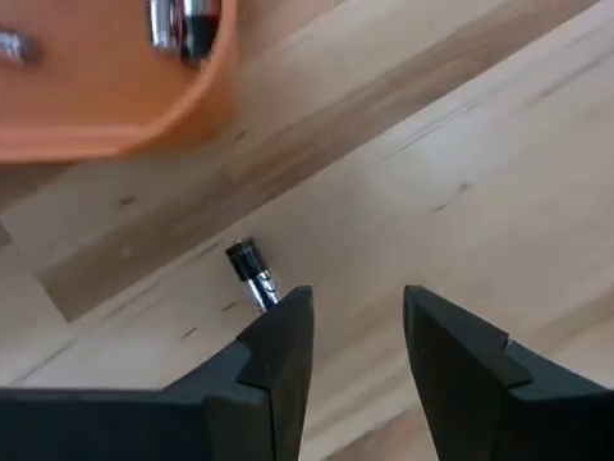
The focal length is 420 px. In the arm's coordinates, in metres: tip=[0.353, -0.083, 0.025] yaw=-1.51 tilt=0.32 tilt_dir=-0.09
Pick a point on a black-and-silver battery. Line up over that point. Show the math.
Black-and-silver battery: pixel (244, 256)
Going straight down, the gripper lands at: (348, 282)
Error right in the image: about -0.036 m
Error up in the image: about 0.010 m
Image right, in the arm's axes = (cos(yaw), sin(yaw)) = (cos(-1.51), sin(-1.51)) = (0.061, -0.998)
Image up, in the arm's axes = (-sin(yaw), cos(yaw)) = (0.998, 0.061)
Move = error right * image right + error up * image up = -0.036 * (0.061, -0.998) + 0.010 * (0.998, 0.061) = (0.008, 0.037) m
New position = tip + move = (0.353, -0.083) + (0.008, 0.037) = (0.361, -0.046) m
Length of the move = sqrt(0.008^2 + 0.037^2) = 0.038 m
Already lined up (within 0.02 m)? 0.038 >= 0.02, so no
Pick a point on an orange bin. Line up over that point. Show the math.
Orange bin: pixel (109, 100)
Going straight down, the gripper lands at: (348, 282)
Error right in the image: about -0.083 m
Error up in the image: about 0.064 m
Image right, in the arm's axes = (cos(yaw), sin(yaw)) = (cos(-1.51), sin(-1.51)) = (0.061, -0.998)
Image up, in the arm's axes = (-sin(yaw), cos(yaw)) = (0.998, 0.061)
Move = error right * image right + error up * image up = -0.083 * (0.061, -0.998) + 0.064 * (0.998, 0.061) = (0.059, 0.087) m
New position = tip + move = (0.353, -0.083) + (0.059, 0.087) = (0.412, 0.004) m
Length of the move = sqrt(0.059^2 + 0.087^2) = 0.105 m
Already lined up (within 0.02 m)? 0.105 >= 0.02, so no
